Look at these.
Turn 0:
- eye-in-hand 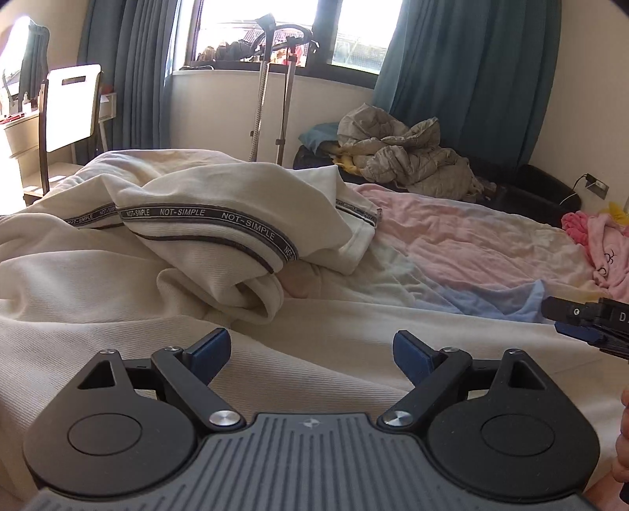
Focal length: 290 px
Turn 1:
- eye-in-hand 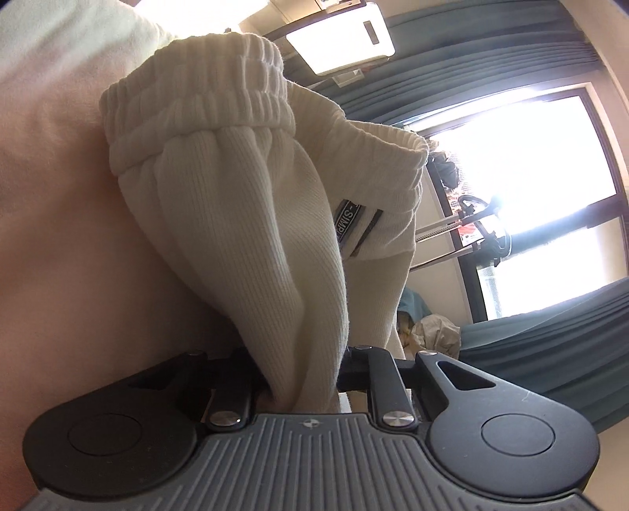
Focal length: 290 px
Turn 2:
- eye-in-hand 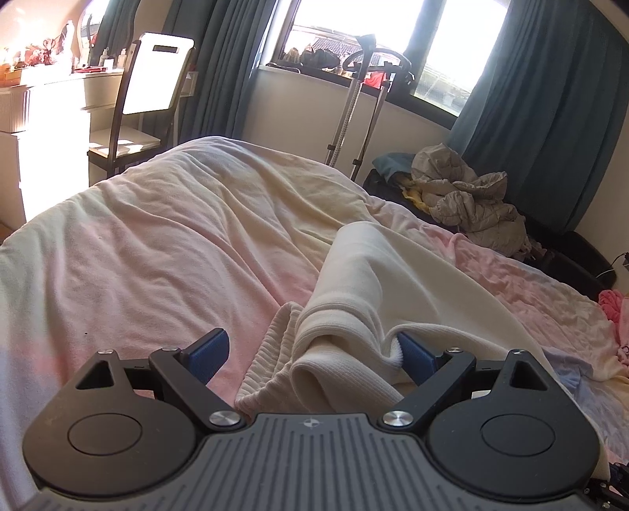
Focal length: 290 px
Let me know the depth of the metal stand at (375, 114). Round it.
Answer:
117 centimeters from the camera.
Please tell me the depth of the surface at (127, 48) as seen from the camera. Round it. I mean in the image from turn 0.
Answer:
It's 111 centimeters away.
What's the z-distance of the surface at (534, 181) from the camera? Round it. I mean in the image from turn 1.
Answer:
It's about 138 centimeters away.
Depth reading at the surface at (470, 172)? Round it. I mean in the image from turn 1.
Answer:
Somewhere near 156 centimeters.
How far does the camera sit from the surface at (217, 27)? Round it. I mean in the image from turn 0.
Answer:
I'd say 136 centimeters.
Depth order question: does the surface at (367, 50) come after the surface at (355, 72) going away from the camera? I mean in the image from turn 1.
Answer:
no
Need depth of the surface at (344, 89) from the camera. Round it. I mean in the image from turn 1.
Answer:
145 centimeters, roughly.
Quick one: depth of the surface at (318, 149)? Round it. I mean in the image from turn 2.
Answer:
Maybe 163 centimeters.
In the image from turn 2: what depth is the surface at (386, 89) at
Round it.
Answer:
Estimated at 112 centimeters.
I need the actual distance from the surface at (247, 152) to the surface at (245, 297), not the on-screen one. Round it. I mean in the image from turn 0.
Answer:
The distance is about 156 centimeters.
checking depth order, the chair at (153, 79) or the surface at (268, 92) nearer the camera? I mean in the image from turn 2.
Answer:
The chair at (153, 79) is closest.
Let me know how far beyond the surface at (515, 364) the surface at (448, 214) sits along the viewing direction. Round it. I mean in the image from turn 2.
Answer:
107 centimeters.
